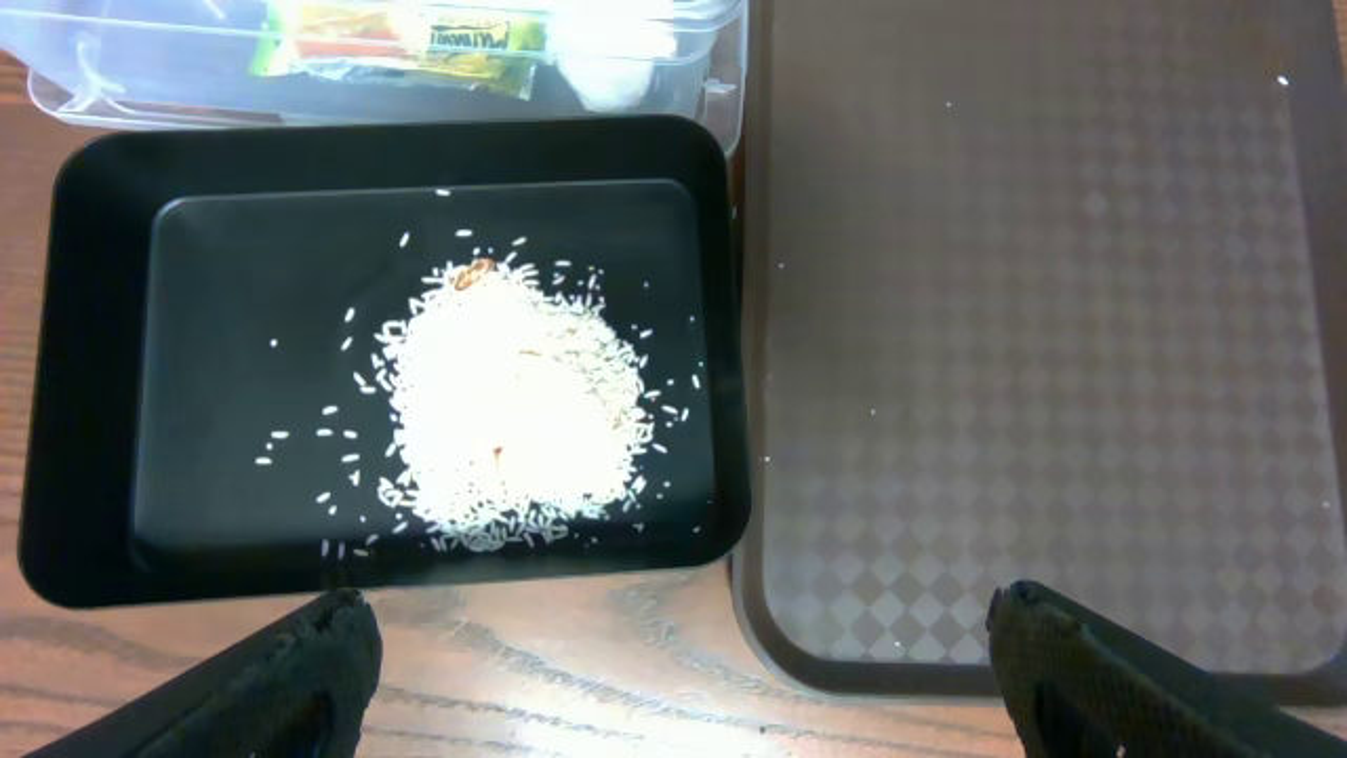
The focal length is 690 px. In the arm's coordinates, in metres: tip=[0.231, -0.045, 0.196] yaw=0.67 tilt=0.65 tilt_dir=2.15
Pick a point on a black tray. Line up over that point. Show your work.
Black tray: at (95, 380)
Going straight down, the gripper lands at: (642, 552)
Error right in the image ≈ -0.225 m
Error up in the image ≈ 0.066 m
Image right, in the arm's axes = (cos(yaw), sin(yaw)) = (cos(0.67), sin(0.67)) = (0.784, 0.621)
Image up, in the arm's axes = (-sin(yaw), cos(yaw)) = (-0.621, 0.784)
Move = error right · image right + error up · image up = -0.225 · (0.784, 0.621) + 0.066 · (-0.621, 0.784) = (-0.217, -0.088) m
Target = tip + move = (0.231, -0.045) + (-0.217, -0.088) = (0.014, -0.133) m
Length of the move = √((-0.217)² + (-0.088)²) = 0.234 m
Lined up before moving (within 0.02 m)? 0.234 ≥ 0.02, so no
